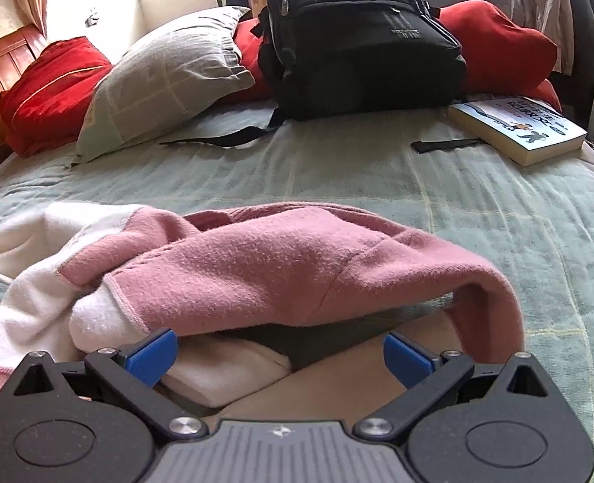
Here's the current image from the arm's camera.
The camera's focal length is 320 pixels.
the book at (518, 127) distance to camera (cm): 42.1
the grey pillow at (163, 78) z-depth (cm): 54.7
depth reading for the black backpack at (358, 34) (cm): 39.4
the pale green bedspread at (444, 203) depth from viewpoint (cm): 32.9
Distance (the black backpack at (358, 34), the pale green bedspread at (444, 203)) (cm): 27.6
